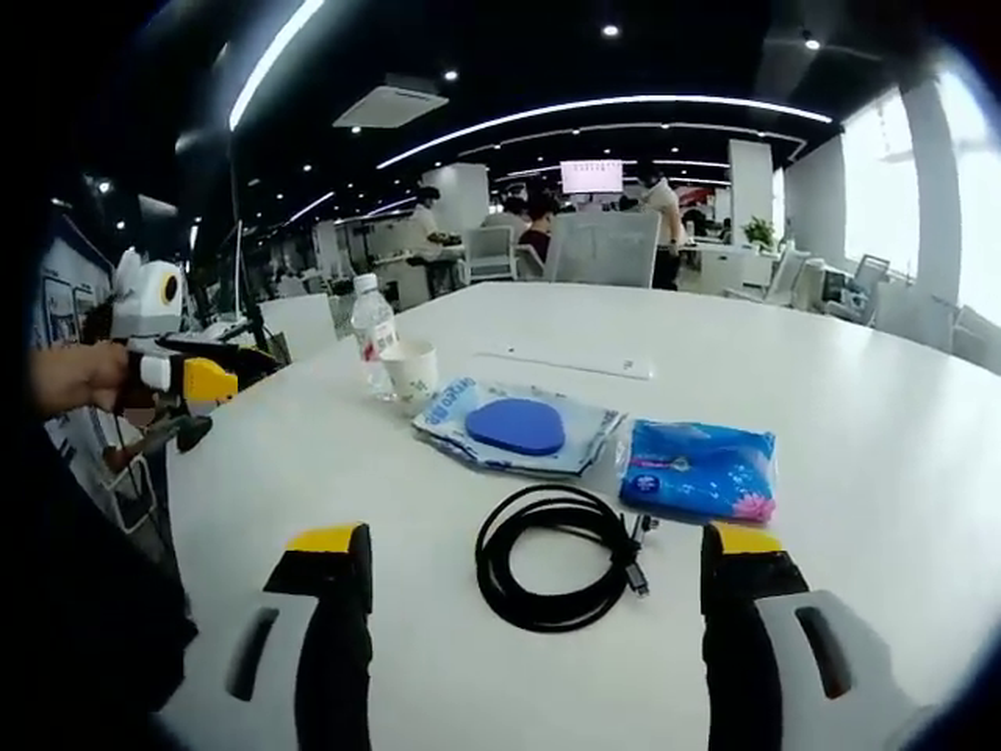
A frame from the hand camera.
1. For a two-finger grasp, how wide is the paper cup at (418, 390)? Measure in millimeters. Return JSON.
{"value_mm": 58}
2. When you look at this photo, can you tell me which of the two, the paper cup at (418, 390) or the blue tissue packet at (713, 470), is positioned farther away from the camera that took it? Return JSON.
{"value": "paper cup"}
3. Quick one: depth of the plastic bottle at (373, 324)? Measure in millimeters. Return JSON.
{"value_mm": 406}
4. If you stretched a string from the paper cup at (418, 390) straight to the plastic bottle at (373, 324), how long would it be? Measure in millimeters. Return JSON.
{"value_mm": 117}
